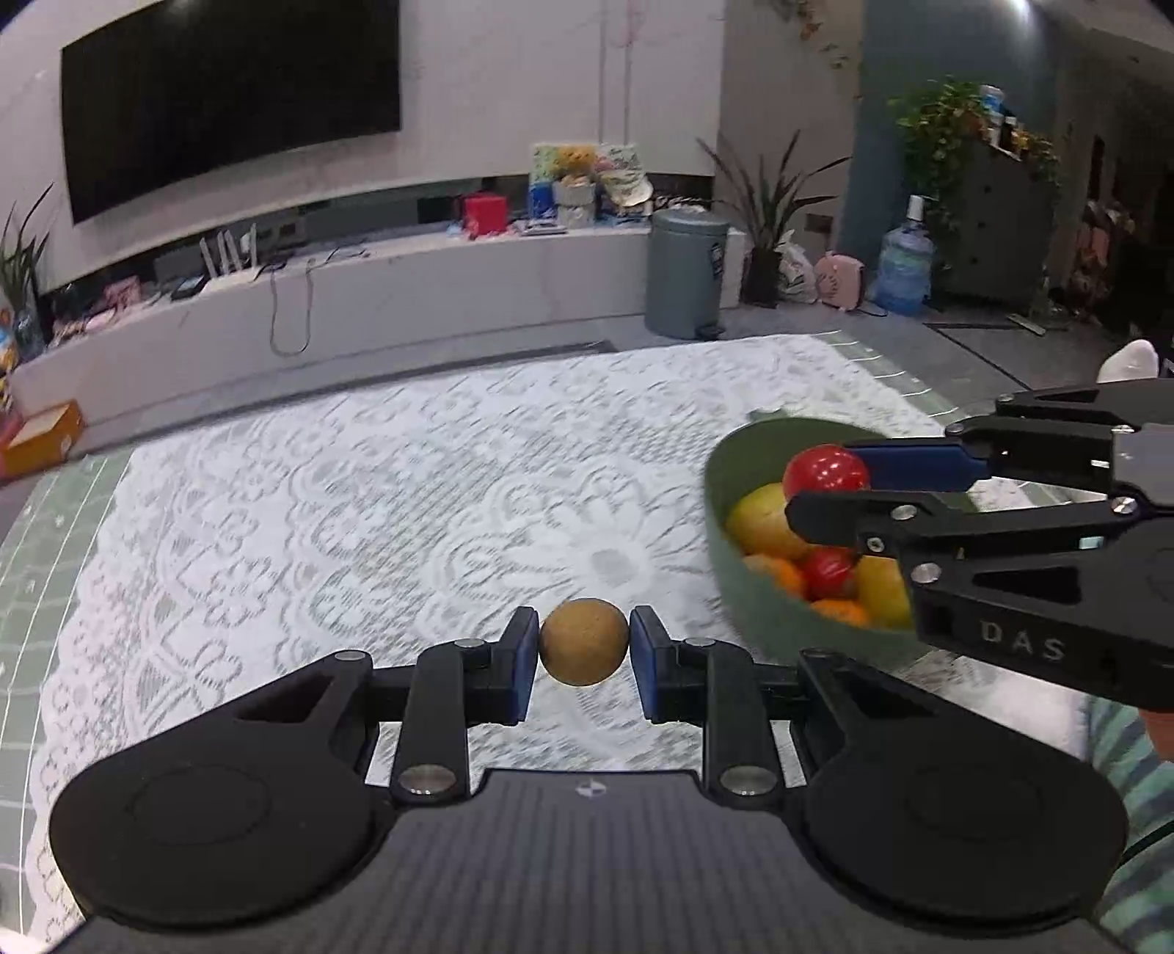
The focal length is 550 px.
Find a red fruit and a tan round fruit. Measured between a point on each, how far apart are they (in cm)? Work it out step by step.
Red fruit: at (817, 468), depth ≈ 17.0 cm
Tan round fruit: at (585, 634), depth ≈ 14.6 cm
Offset in the image plane ≈ 8.9 cm
Depth offset = 17.0 - 14.6 = 2.4 cm
Straight-line distance = √(offset in the image plane² + depth offset²) = √(8.9² + 2.4²) = 9.2 cm
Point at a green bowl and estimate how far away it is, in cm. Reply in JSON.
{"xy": [772, 621], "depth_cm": 26.5}
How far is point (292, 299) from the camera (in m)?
1.433
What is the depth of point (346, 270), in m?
1.453
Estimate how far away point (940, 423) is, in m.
0.550
